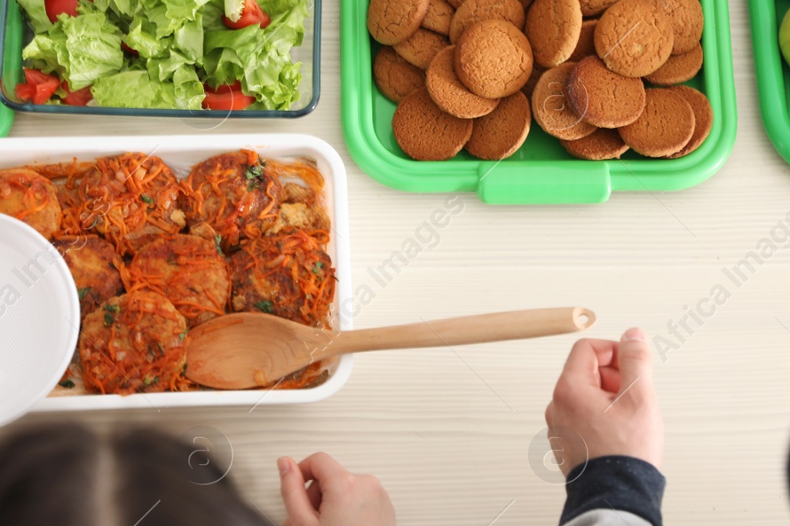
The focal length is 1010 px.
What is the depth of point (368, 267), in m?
0.756
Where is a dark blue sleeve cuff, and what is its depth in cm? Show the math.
Position in the image: (615, 489)
Endpoints: (567, 488), (664, 489)
Size in pixels = sqrt((664 - 567)^2 + (489 - 488)^2) = 97 px
Actual size: about 6.0 cm
Distance = focal length * actual size / size in pixels = 1010 * 6.0 / 97 = 62.5 cm
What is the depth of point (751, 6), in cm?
80.5
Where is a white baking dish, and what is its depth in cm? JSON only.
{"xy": [181, 166], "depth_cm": 72.6}
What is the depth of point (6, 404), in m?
0.635
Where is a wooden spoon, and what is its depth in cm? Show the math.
Position in the image: (307, 344)
Endpoints: (188, 356), (594, 316)
Size in pixels = sqrt((594 - 188)^2 + (356 - 316)^2) = 408 px
Actual size: about 27.3 cm
Distance = focal length * actual size / size in pixels = 1010 * 27.3 / 408 = 67.6 cm
